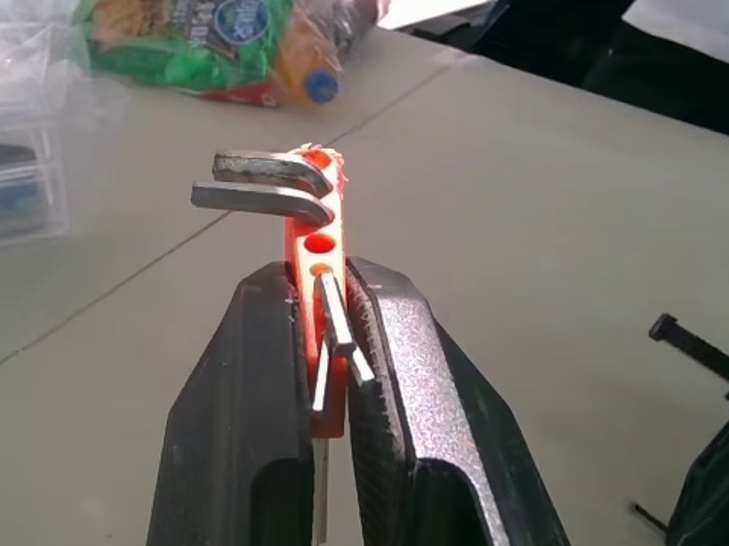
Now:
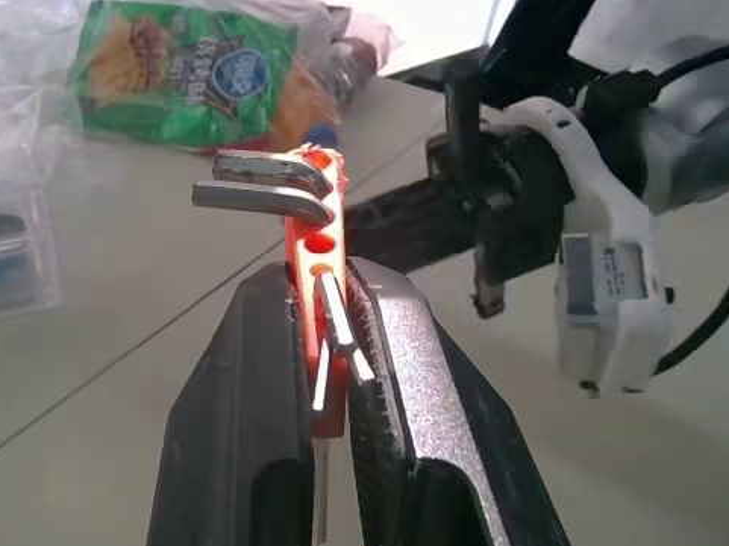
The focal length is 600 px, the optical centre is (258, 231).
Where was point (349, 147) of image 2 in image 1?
[349, 93]
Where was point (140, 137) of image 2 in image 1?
[143, 79]
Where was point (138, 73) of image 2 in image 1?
[142, 16]
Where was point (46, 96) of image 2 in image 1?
[55, 32]
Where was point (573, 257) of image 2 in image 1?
moved
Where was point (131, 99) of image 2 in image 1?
[135, 42]
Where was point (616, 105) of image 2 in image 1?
moved
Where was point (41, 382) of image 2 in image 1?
[52, 300]
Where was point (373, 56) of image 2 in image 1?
[374, 6]
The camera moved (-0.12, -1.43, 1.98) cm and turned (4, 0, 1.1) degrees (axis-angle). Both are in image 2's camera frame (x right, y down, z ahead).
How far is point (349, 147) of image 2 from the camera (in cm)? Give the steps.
Match in image 1: (349, 93)
Lens distortion: small
Corrected for the turn = (349, 93) rotated by (-4, 0, -1.1) degrees = (346, 135)
Shift in y = 135 − 147 = -12 px
Pixels from centre = 135 − 231 = -96 px
Depth = (focal length × move down − pixels from centre × move ahead) ÷ shift = (600 × (-1.43) − (-96) × 1.98) ÷ (-12) = (-858 − (-190.08)) ÷ (-12) = -667.92 ÷ (-12) = 55.7 cm
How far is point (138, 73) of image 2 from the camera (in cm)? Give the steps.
Match in image 1: (142, 16)
Lens distortion: small
Corrected for the turn = (142, 16) rotated by (-4, 0, -1.1) degrees = (141, 64)
Shift in y = 64 − 73 = -9 px, too small to triangulate
Estimated depth ≈ 53.6 cm
